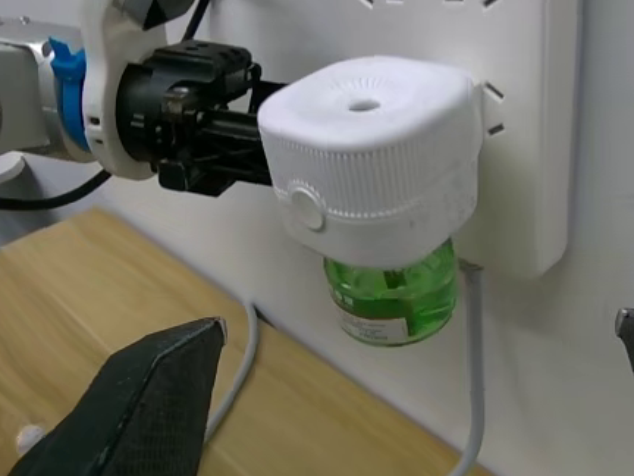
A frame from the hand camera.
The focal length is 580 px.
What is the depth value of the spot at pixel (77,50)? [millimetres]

253

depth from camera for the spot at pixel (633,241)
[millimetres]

207

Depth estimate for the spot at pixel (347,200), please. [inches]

6

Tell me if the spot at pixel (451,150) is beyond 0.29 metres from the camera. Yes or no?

no

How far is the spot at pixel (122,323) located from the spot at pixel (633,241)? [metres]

0.43

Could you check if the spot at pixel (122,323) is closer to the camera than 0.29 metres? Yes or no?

no

